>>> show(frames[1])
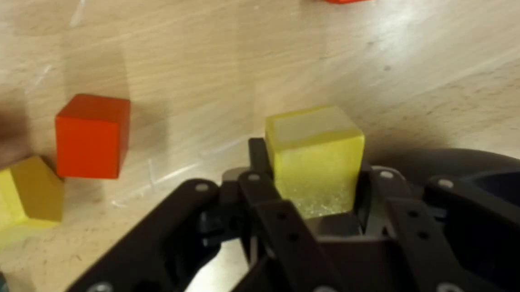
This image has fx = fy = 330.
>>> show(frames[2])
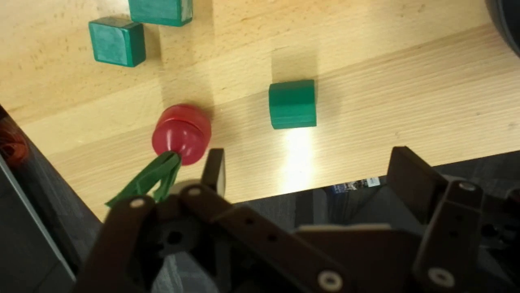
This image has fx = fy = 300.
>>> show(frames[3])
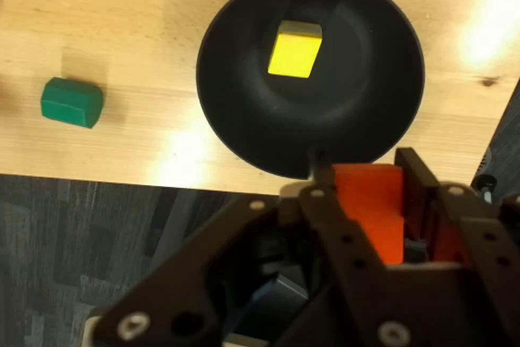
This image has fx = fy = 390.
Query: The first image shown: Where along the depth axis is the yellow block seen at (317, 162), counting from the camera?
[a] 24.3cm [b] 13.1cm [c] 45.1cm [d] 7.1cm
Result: [b]
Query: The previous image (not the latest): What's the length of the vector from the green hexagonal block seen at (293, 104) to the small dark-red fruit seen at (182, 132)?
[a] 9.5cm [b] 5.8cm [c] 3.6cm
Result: [a]
